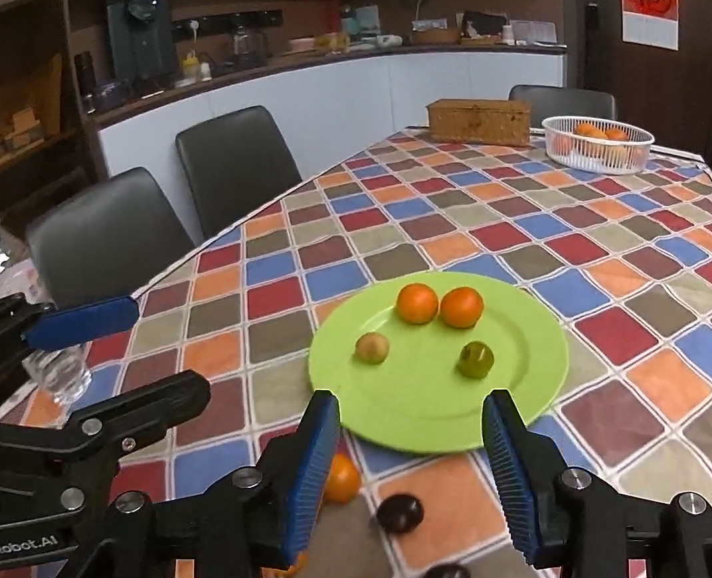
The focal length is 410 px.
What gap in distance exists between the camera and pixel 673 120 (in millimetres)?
1636

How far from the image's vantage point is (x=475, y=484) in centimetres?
24.4

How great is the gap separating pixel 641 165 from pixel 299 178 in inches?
40.27

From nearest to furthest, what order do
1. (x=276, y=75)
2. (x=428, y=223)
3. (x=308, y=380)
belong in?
(x=308, y=380)
(x=428, y=223)
(x=276, y=75)

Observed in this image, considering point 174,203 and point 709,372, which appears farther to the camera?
point 174,203

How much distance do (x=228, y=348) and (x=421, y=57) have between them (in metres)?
1.930

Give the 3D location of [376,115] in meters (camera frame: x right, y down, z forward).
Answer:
(0.082, -0.854, 1.898)

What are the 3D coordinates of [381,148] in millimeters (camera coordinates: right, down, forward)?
(58, -350, 985)

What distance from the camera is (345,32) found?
2118 millimetres

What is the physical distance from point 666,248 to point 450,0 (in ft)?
6.698

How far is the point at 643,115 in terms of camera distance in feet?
5.674

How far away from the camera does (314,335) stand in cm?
37.2

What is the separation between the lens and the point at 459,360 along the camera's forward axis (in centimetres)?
32.0

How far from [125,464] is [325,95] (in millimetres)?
1572

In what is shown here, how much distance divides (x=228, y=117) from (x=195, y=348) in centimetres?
95.2

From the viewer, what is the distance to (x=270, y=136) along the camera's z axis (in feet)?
4.056

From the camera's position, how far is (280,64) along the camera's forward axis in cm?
134.7

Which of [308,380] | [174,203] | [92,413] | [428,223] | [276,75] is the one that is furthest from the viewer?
[276,75]

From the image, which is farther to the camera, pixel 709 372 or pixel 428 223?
pixel 428 223

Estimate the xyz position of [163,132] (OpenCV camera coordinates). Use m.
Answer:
(-0.557, -0.435, 1.009)

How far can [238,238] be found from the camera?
0.640m

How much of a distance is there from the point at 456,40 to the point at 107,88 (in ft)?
5.544

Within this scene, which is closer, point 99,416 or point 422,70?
point 99,416
